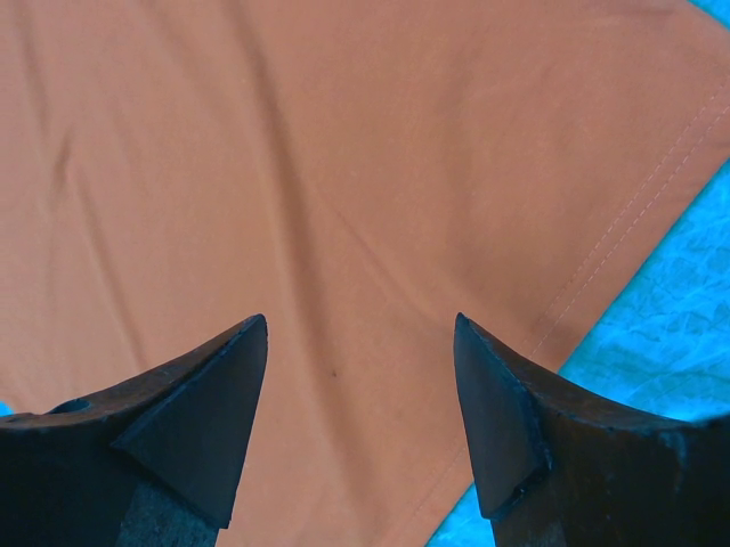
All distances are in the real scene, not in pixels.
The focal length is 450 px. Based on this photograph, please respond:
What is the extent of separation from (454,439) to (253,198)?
16.3 cm

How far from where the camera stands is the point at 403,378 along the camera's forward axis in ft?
0.751

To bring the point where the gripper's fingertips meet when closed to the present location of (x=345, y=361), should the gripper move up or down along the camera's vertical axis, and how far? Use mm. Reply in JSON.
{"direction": "down", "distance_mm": 30}

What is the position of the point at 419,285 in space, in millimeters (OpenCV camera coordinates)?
(22, 7, 215)

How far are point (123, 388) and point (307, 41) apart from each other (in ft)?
0.599

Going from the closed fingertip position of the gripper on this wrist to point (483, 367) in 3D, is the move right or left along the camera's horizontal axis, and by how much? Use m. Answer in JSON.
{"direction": "right", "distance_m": 0.031}

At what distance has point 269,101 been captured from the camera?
0.224 meters

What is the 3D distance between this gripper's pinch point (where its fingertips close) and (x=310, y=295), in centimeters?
9.5

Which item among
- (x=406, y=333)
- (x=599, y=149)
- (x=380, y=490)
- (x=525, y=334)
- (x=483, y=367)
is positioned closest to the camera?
(x=483, y=367)

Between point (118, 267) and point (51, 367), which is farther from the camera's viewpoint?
point (51, 367)

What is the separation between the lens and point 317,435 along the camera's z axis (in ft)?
0.843

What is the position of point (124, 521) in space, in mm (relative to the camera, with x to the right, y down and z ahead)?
(-39, 39, 70)

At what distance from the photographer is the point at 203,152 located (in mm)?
246

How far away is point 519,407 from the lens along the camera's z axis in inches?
3.10

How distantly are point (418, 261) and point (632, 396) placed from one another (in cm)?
10.9

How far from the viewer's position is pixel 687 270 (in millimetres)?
173

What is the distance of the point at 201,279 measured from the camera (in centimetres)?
26.6

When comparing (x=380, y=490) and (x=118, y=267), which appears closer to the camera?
(x=380, y=490)

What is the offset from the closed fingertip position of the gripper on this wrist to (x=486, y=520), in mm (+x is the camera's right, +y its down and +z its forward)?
(32, 40, -45)

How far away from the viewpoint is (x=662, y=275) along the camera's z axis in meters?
0.177

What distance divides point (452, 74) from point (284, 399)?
19.4cm

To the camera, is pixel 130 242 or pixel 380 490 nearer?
pixel 380 490

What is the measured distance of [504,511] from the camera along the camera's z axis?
0.292 ft

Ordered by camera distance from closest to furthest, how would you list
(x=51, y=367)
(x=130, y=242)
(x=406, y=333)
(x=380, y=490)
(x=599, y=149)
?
1. (x=599, y=149)
2. (x=406, y=333)
3. (x=380, y=490)
4. (x=130, y=242)
5. (x=51, y=367)

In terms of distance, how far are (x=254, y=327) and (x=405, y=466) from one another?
14.7 cm

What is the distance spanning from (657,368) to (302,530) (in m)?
0.223

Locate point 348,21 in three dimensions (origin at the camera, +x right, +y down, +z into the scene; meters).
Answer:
(-0.012, -0.114, 0.203)
